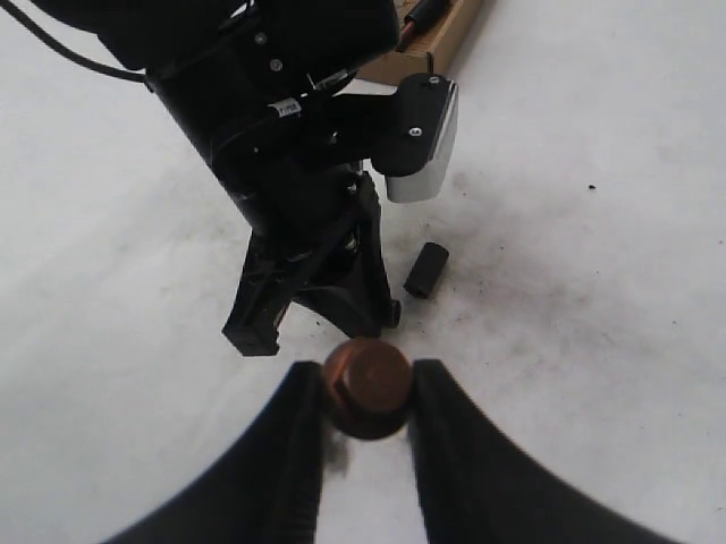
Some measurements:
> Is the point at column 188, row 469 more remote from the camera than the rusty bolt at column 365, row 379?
yes
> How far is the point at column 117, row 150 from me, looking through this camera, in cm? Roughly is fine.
49 cm
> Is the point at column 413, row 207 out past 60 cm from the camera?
no
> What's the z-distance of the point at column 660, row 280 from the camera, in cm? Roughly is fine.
34 cm
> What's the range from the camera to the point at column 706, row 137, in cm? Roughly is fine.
38 cm
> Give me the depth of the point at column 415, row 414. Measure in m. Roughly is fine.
0.11 m
